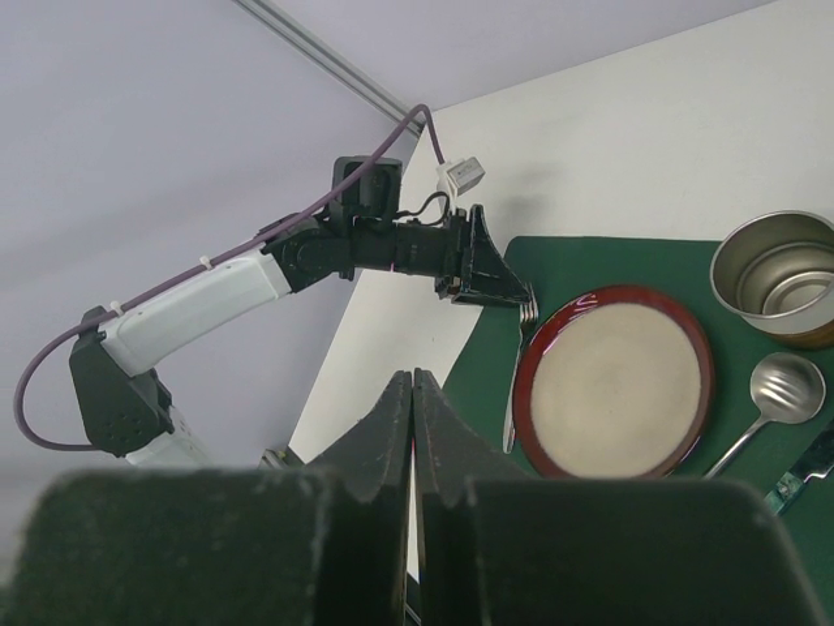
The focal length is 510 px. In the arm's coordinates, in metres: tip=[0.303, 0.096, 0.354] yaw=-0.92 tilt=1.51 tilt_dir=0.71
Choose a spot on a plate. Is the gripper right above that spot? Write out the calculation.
Plate: at (613, 391)
Going straight down, the gripper lands at: (793, 539)
Gap right in the image ≈ -0.094 m
Gap up in the image ≈ 0.139 m
Image right, in the arm's axes = (cos(yaw), sin(yaw)) = (cos(-0.92), sin(-0.92)) = (0.606, -0.796)
Image up, in the arm's axes = (-sin(yaw), cos(yaw)) = (0.796, 0.606)
Move = gap right * image right + gap up * image up = -0.094 * (0.606, -0.796) + 0.139 * (0.796, 0.606) = (0.054, 0.159) m
Target = tip + move = (0.303, 0.096) + (0.054, 0.159) = (0.357, 0.255) m
Length of the move = sqrt(0.054^2 + 0.159^2) = 0.168 m
Lined up (within 0.02 m)? 0.168 >= 0.02, so no
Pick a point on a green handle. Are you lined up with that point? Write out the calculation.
Green handle: at (789, 488)
Going straight down, the gripper lands at: (793, 539)
Gap right in the image ≈ 0.010 m
Gap up in the image ≈ 0.030 m
Image right, in the arm's axes = (cos(yaw), sin(yaw)) = (cos(-0.92), sin(-0.92)) = (0.606, -0.796)
Image up, in the arm's axes = (-sin(yaw), cos(yaw)) = (0.796, 0.606)
Move = gap right * image right + gap up * image up = 0.010 * (0.606, -0.796) + 0.030 * (0.796, 0.606) = (0.030, 0.010) m
Target = tip + move = (0.303, 0.096) + (0.030, 0.010) = (0.333, 0.106) m
Length of the move = sqrt(0.030^2 + 0.010^2) = 0.032 m
Lined up (within 0.02 m)? 0.032 >= 0.02, so no
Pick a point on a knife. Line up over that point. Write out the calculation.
Knife: at (815, 463)
Going straight down, the gripper lands at: (793, 539)
Gap right in the image ≈ 0.030 m
Gap up in the image ≈ 0.043 m
Image right, in the arm's axes = (cos(yaw), sin(yaw)) = (cos(-0.92), sin(-0.92)) = (0.606, -0.796)
Image up, in the arm's axes = (-sin(yaw), cos(yaw)) = (0.796, 0.606)
Move = gap right * image right + gap up * image up = 0.030 * (0.606, -0.796) + 0.043 * (0.796, 0.606) = (0.052, 0.002) m
Target = tip + move = (0.303, 0.096) + (0.052, 0.002) = (0.355, 0.098) m
Length of the move = sqrt(0.052^2 + 0.002^2) = 0.052 m
Lined up to begin with (within 0.02 m)? 0.052 >= 0.02, so no
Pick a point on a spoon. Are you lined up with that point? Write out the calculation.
Spoon: at (786, 384)
Going straight down, the gripper lands at: (793, 539)
Gap right in the image ≈ 0.037 m
Gap up in the image ≈ 0.092 m
Image right, in the arm's axes = (cos(yaw), sin(yaw)) = (cos(-0.92), sin(-0.92)) = (0.606, -0.796)
Image up, in the arm's axes = (-sin(yaw), cos(yaw)) = (0.796, 0.606)
Move = gap right * image right + gap up * image up = 0.037 * (0.606, -0.796) + 0.092 * (0.796, 0.606) = (0.096, 0.026) m
Target = tip + move = (0.303, 0.096) + (0.096, 0.026) = (0.399, 0.122) m
Length of the move = sqrt(0.096^2 + 0.026^2) = 0.099 m
Lined up (within 0.02 m)? 0.099 >= 0.02, so no
